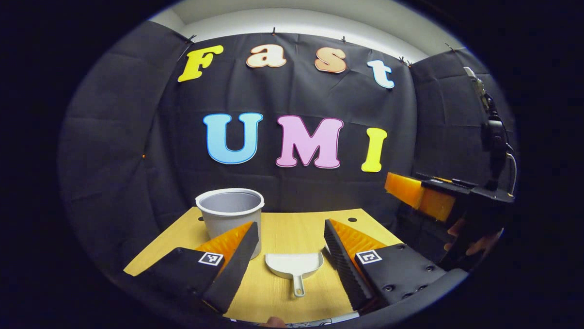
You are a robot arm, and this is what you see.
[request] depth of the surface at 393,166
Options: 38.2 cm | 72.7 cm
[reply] 72.7 cm
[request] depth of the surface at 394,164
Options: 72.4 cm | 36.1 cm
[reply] 72.4 cm
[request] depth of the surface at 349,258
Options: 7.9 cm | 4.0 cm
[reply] 7.9 cm
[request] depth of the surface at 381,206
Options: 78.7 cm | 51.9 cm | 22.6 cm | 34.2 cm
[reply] 78.7 cm
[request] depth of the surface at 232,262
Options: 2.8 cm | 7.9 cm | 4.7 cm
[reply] 7.9 cm
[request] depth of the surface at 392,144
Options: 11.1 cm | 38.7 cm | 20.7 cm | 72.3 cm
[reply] 72.3 cm
